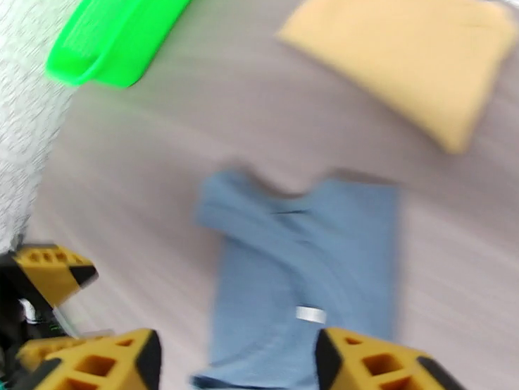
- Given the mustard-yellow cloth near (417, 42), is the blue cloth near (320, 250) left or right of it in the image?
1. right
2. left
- 2
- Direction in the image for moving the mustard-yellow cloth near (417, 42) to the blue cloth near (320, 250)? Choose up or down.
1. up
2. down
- 2
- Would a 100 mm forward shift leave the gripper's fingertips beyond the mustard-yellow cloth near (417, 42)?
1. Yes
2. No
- 2
